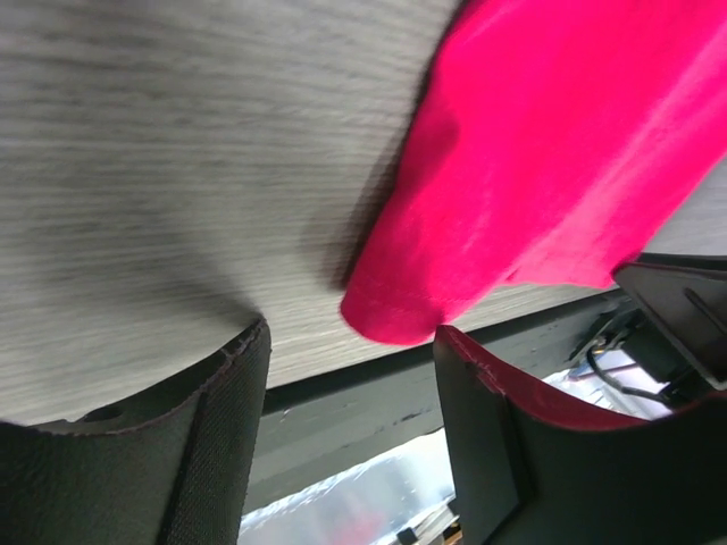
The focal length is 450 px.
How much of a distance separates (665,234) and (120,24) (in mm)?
377

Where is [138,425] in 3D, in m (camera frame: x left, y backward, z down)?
(0.031, -0.061, 0.021)

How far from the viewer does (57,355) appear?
111 millimetres

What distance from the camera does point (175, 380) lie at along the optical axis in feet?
0.301

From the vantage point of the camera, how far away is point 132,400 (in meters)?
0.080

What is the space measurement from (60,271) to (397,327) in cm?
9.4

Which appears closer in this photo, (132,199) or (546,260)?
(132,199)

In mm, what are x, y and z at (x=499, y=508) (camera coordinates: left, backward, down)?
(-25, -82, 43)

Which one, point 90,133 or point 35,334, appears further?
point 35,334

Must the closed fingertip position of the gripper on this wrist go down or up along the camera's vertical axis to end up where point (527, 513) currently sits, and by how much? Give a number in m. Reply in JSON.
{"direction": "down", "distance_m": 0.020}

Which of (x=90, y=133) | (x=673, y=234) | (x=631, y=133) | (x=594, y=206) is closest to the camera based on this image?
(x=90, y=133)

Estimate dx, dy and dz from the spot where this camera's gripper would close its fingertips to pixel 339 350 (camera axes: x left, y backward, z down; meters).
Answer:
(0.007, -0.039, 0.013)

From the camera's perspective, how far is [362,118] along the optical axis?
11.0 cm

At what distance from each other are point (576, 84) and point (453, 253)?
0.057 metres

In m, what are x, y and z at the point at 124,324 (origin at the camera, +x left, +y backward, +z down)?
(0.063, -0.116, 0.013)

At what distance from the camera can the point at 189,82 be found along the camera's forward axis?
3.27 inches

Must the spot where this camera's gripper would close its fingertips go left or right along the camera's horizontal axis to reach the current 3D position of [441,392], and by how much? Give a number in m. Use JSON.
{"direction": "right", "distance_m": 0.026}

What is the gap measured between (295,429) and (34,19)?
189 mm

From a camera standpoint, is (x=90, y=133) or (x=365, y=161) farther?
(x=365, y=161)

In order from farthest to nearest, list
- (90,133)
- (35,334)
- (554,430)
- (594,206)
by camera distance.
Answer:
(594,206)
(35,334)
(90,133)
(554,430)

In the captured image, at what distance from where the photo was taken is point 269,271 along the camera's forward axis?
5.19 inches

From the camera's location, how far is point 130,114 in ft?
0.267

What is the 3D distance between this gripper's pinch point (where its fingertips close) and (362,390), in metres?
0.088

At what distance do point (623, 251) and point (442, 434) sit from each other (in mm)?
211

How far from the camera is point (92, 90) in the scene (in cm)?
7.6

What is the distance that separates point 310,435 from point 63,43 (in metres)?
0.203

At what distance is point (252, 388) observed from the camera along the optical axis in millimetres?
121
